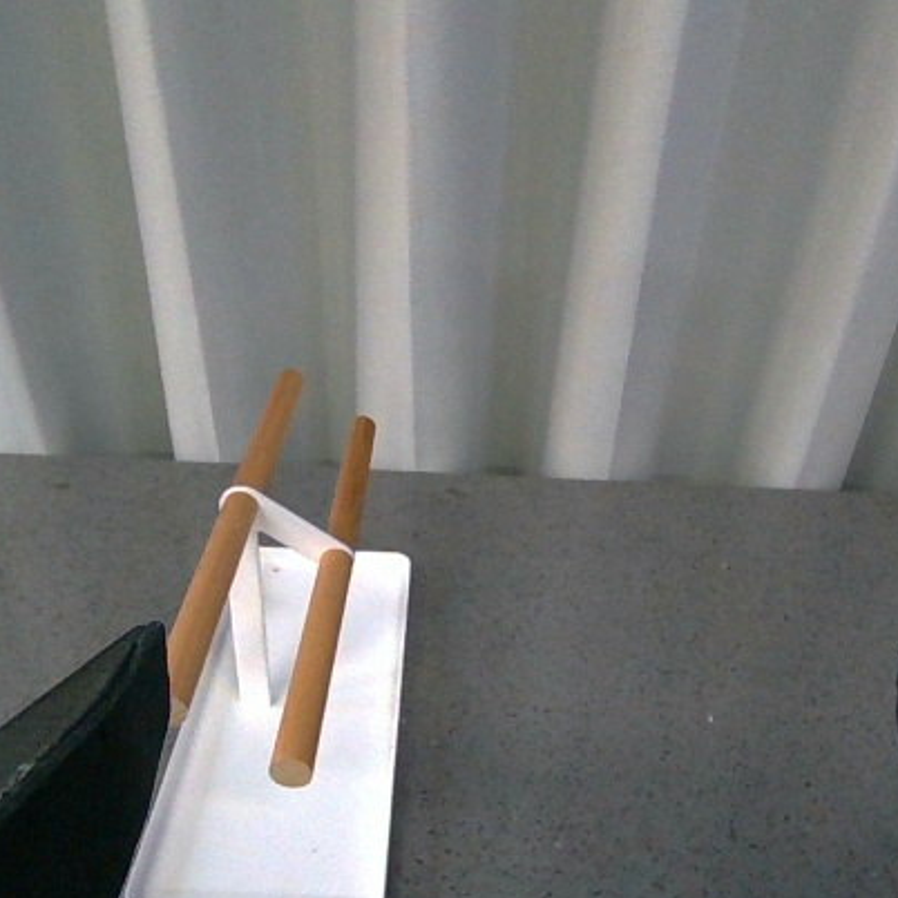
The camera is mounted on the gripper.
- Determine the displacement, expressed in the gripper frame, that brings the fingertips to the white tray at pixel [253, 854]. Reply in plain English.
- 3.7 in to the left, 10.8 in down and 7.1 in forward to get there.
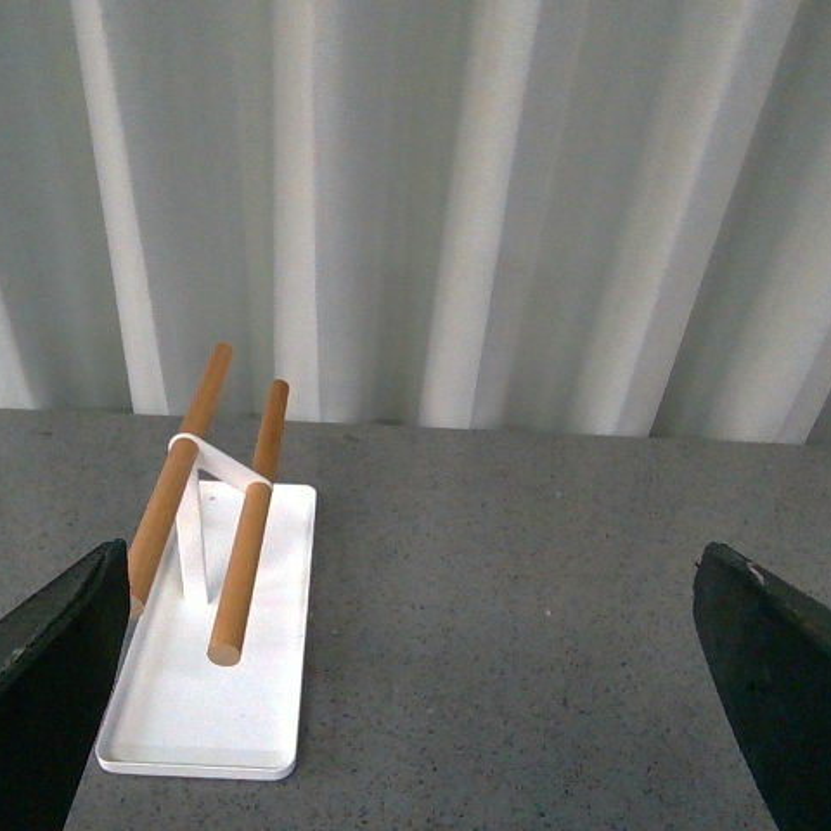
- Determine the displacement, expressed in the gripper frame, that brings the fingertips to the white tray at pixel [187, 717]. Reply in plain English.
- 3.8 in to the left, 10.8 in down and 7.2 in forward to get there.
